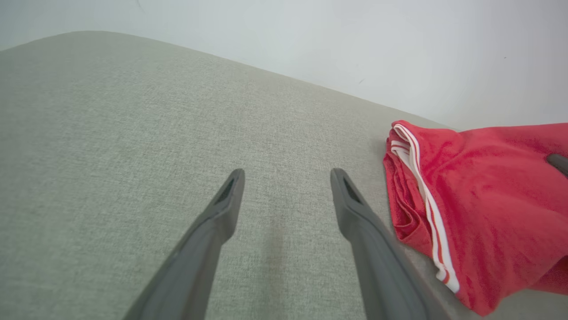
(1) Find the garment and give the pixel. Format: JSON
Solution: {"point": [479, 196]}
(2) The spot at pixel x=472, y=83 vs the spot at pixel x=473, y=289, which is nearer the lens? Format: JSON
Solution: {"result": "spot at pixel x=473, y=289"}
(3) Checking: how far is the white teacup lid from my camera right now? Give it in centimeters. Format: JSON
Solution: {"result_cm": null}
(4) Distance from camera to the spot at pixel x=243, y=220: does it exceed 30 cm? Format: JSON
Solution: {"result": false}
